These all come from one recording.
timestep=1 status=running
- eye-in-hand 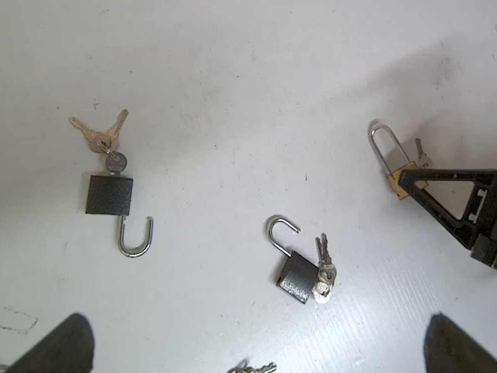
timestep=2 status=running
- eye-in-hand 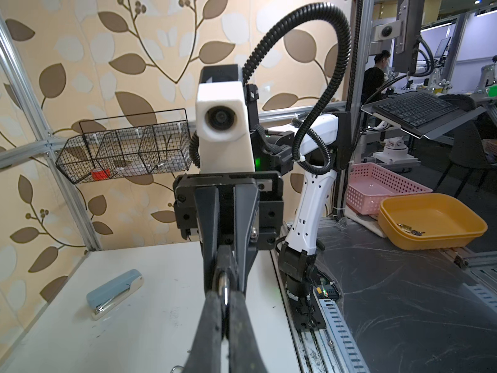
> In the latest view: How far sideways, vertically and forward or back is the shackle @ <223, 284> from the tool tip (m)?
It needs 0.001 m left, 0.003 m up and 0.009 m forward.
